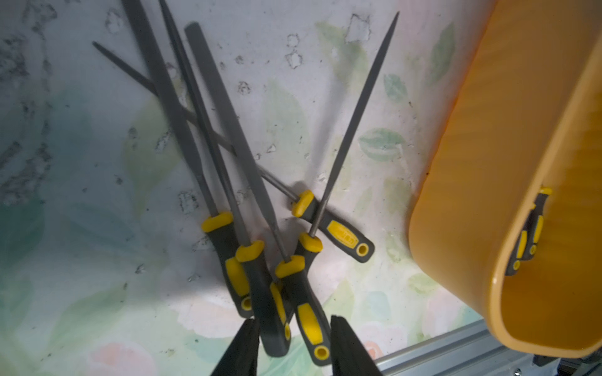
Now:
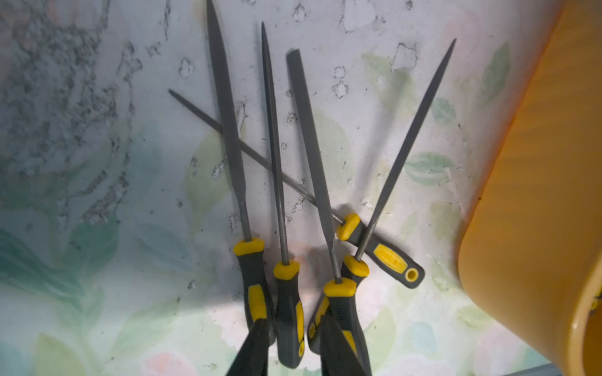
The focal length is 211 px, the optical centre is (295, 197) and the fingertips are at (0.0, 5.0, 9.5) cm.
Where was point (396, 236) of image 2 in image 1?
[352, 211]
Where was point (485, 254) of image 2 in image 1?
[429, 224]
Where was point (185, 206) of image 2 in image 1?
[125, 183]
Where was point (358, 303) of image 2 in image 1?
[318, 278]
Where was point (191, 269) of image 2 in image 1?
[138, 252]
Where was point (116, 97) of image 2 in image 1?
[24, 51]
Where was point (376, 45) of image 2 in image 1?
[329, 14]
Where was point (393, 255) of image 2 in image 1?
[345, 231]
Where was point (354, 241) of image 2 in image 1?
[308, 218]
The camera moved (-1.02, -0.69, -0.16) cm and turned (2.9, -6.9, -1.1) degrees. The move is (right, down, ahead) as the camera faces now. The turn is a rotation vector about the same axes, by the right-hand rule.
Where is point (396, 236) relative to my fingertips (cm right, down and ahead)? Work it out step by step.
In image 1: (352, 211)
Lens distortion: small
With the camera's turn undone = (352, 211) rotated by (-2.9, 6.9, 1.1) degrees = (380, 224)
Disparity in x = 380 - 396 = -16 px
Pixels from centre = 380 - 295 = 85 px
Depth = (focal length × move right - pixels from centre × move ahead) / disparity = (211 × (-1.02) - 85 × (-0.16)) / (-16) = (-215.22 - (-13.6)) / (-16) = -201.62 / (-16) = 12.6 cm
Right of the camera = (x - centre x) × depth / focal length = (396 - 295) × 12.6 / 211 = 6.0 cm
Down from the camera = (y - centre y) × depth / focal length = (236 - 197) × 12.6 / 211 = 2.3 cm
Offset = (right, down, depth) - fingertips = (6.0, 2.3, 12.6) - (0.0, 5.0, 9.5) = (6.0, -2.7, 3.1) cm
Between the fingers? no
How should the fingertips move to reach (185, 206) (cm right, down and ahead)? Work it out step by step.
In image 1: (125, 183)
Lens distortion: small
With the camera's turn undone = (125, 183) rotated by (-2.9, 6.9, 1.1) degrees = (164, 192)
Disparity in x = 164 - 185 = -21 px
Pixels from centre = 164 - 295 = -131 px
Depth = (focal length × move right - pixels from centre × move ahead) / disparity = (211 × (-1.02) - (-131) × (-0.16)) / (-21) = (-215.22 - 20.96) / (-21) = -236.18 / (-21) = 11.2 cm
Right of the camera = (x - centre x) × depth / focal length = (185 - 295) × 11.2 / 211 = -5.8 cm
Down from the camera = (y - centre y) × depth / focal length = (206 - 197) × 11.2 / 211 = 0.5 cm
Offset = (right, down, depth) - fingertips = (-5.8, 0.5, 11.2) - (0.0, 5.0, 9.5) = (-5.8, -4.5, 1.7) cm
Between the fingers? no
